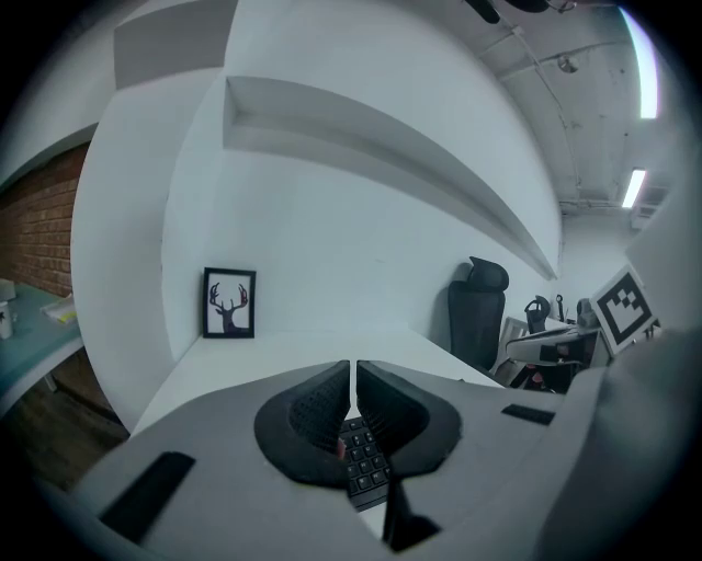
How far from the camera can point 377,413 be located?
0.261 feet

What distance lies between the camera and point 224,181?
372 mm

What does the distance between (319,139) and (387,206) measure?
338 millimetres

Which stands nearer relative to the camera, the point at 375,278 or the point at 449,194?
the point at 375,278

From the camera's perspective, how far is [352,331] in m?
0.606

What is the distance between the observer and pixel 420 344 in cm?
56.6

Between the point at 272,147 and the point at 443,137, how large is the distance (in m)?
0.580

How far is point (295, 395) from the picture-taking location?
6.3cm

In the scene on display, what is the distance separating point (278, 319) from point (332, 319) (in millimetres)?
185

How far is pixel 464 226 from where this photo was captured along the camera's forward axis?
30.59 inches

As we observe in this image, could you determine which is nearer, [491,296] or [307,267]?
[307,267]

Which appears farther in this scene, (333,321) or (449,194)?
(449,194)

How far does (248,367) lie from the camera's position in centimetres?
31.2

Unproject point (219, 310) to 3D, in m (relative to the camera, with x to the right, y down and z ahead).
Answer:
(-0.368, 0.092, 0.385)

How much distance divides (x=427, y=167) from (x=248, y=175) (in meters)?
0.685

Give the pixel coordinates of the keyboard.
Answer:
[362,461]

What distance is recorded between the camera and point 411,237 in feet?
2.128

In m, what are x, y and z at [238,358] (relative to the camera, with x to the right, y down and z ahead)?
(-0.273, 0.196, 0.329)
